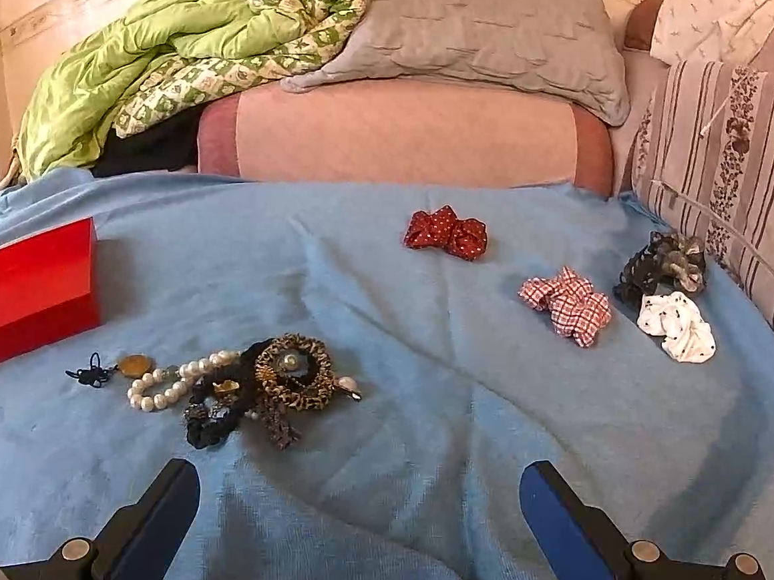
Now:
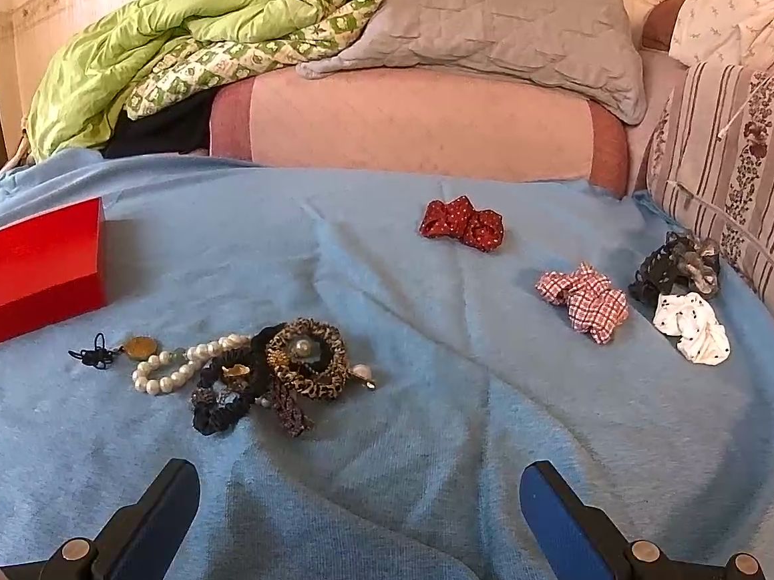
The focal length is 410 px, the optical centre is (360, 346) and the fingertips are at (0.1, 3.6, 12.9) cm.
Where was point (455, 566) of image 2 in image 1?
[439, 569]
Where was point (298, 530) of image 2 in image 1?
[287, 538]
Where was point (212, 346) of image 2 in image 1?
[203, 363]
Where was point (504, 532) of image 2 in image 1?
[487, 536]
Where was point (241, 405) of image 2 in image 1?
[231, 419]
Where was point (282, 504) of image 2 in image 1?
[271, 513]
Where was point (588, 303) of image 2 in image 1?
[570, 307]
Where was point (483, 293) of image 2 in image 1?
[466, 302]
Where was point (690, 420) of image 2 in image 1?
[677, 418]
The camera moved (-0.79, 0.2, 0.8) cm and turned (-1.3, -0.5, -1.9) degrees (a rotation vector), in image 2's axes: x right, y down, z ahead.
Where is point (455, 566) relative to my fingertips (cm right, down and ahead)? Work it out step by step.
Match in image 1: (439, 569)
Lens distortion: too large to triangulate
Depth ~ 15.6 cm
Right of the camera ~ 4.1 cm
Down from the camera ~ 9.5 cm
From the fingertips = (right, down, depth) - fingertips = (4.1, 9.5, 15.6) - (0.1, 3.6, 12.9) = (4.0, 5.9, 2.7) cm
Between the fingers? no
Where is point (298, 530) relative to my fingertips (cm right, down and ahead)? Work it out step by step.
Match in image 1: (287, 538)
Lens distortion: too large to triangulate
Depth ~ 17.1 cm
Right of the camera ~ -2.8 cm
Down from the camera ~ 8.4 cm
From the fingertips = (right, down, depth) - fingertips = (-2.8, 8.4, 17.1) - (0.1, 3.6, 12.9) = (-2.9, 4.8, 4.2) cm
Between the fingers? no
